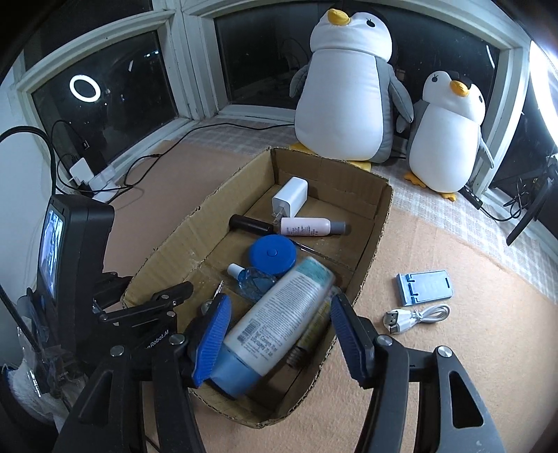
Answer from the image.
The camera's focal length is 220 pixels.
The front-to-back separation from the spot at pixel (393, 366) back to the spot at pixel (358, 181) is 17.8 cm.
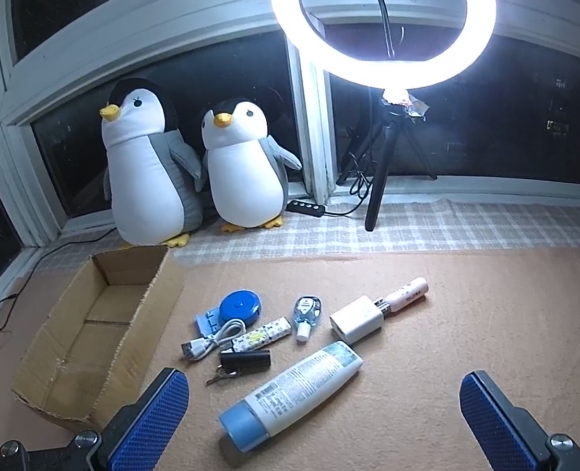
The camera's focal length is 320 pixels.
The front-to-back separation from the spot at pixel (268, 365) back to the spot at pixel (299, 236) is 19.6 cm.
